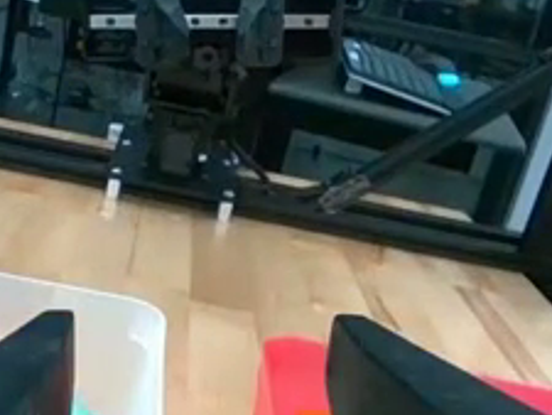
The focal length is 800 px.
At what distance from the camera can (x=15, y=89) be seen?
2.920 meters

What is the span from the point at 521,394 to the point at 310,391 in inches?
4.32

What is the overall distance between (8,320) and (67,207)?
0.978 ft

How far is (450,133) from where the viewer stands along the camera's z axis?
808 mm

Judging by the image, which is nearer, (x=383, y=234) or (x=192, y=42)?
(x=192, y=42)

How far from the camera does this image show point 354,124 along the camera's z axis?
1.132 m

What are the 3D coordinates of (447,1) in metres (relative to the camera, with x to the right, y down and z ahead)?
(0.663, -0.824, 3.348)

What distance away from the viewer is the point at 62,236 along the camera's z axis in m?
0.615

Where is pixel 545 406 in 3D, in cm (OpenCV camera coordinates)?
(13.2, 10.0, 42.6)

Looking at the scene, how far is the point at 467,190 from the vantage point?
1124 millimetres

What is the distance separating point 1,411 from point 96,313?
0.335m

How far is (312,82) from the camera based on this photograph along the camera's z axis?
1.147 metres

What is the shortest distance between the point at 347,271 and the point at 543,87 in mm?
268

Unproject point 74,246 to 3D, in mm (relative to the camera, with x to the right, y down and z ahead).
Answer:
(-157, 31, 600)

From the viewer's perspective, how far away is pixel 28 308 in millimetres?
393

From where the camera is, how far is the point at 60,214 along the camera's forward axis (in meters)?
0.657

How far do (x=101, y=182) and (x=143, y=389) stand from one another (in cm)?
43.4

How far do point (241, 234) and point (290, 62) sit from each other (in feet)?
0.616

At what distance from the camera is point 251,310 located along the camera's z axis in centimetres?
57.9
